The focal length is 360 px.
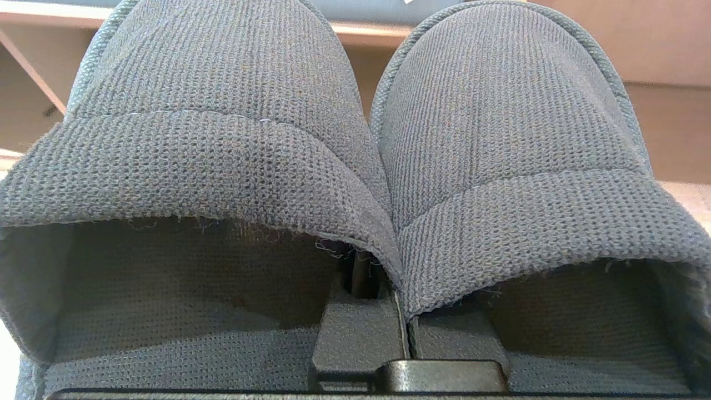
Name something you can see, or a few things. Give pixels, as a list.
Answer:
- slippers [355, 155]

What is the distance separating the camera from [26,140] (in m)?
0.852

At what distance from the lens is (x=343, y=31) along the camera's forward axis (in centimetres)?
51.7

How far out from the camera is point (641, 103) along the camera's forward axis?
3.349 ft
